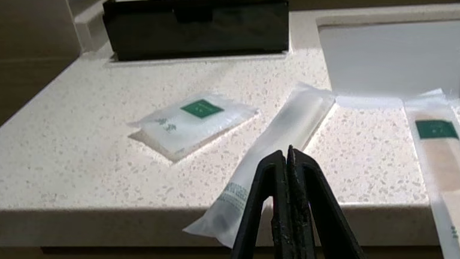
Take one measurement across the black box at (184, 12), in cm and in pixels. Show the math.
True span ≈ 21.1 cm
Edges: (103, 16), (288, 7)
Span in the image = sqrt((288 - 103)^2 + (16 - 7)^2) = 185 px
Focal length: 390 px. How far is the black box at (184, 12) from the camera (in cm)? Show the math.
Distance = focal length * true span / span in the image = 390 * 21.1 / 185 = 44.5 cm
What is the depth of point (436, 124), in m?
0.313
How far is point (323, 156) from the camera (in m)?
0.294
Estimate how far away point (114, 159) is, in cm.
31.0
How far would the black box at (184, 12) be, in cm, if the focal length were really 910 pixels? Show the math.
Distance = focal length * true span / span in the image = 910 * 21.1 / 185 = 103.8 cm
